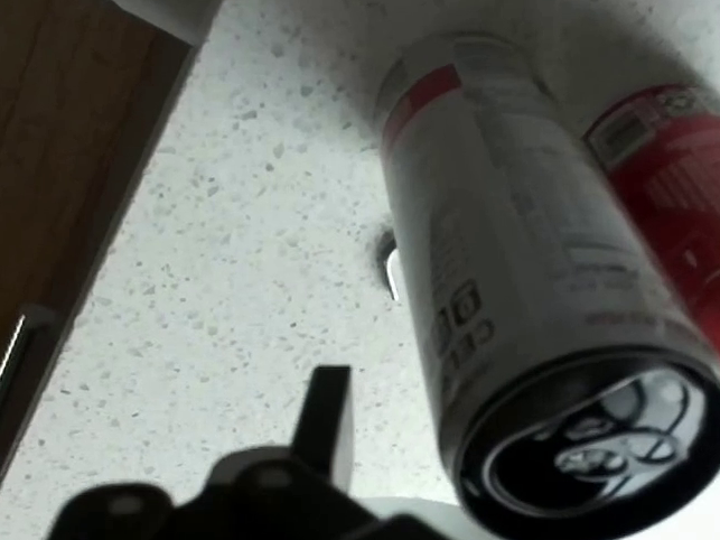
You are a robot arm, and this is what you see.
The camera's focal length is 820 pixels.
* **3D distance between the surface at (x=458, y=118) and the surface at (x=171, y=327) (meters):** 0.16
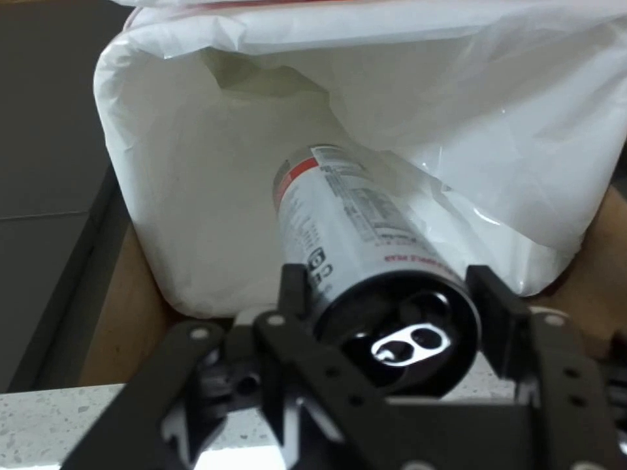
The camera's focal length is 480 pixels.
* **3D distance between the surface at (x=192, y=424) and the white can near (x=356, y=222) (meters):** 0.09
